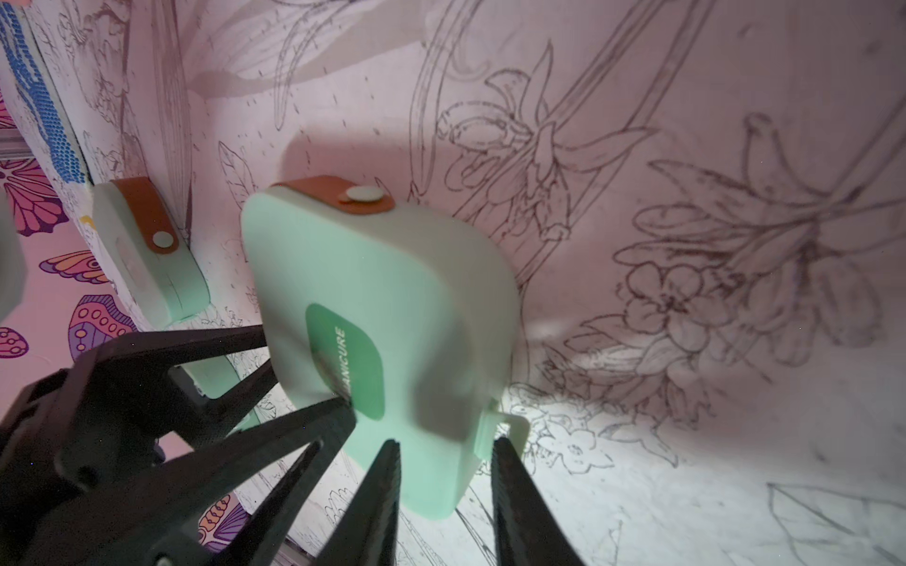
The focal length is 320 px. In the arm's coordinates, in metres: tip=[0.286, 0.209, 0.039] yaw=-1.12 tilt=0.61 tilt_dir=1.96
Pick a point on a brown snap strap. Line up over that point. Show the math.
Brown snap strap: pixel (365, 196)
Where the gripper would land: (455, 447)
Error right in the image ≈ -0.042 m
Error up in the image ≈ 0.065 m
Image right, in the arm's axes = (cos(yaw), sin(yaw)) = (cos(-1.12), sin(-1.12)) = (0.436, -0.900)
Image up, in the arm's axes = (-sin(yaw), cos(yaw)) = (0.900, 0.436)
Move = error right · image right + error up · image up = -0.042 · (0.436, -0.900) + 0.065 · (0.900, 0.436) = (0.040, 0.066) m
Target = tip + move = (0.286, 0.209) + (0.040, 0.066) = (0.326, 0.275) m
Distance to move = √(0.040² + 0.066²) = 0.077 m
Lined up to begin with (within 0.02 m)? 0.077 ≥ 0.02, so no
